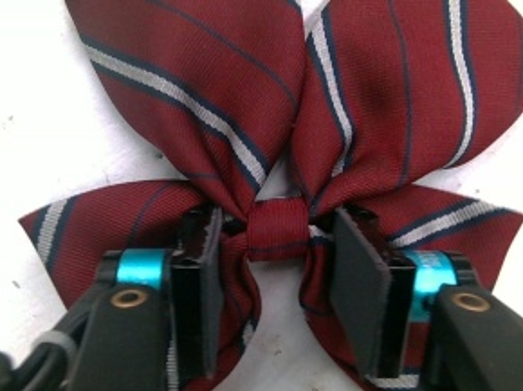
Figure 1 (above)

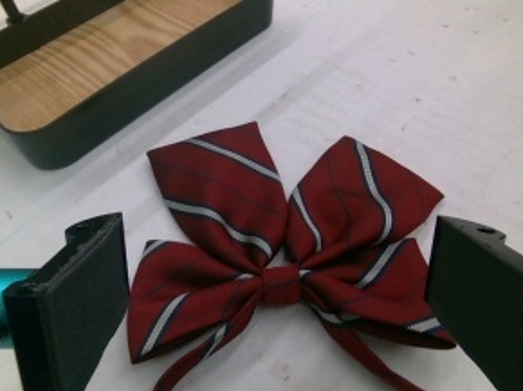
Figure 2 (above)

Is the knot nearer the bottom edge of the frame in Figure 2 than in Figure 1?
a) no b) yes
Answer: b
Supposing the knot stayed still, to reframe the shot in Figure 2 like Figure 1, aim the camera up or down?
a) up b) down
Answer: b
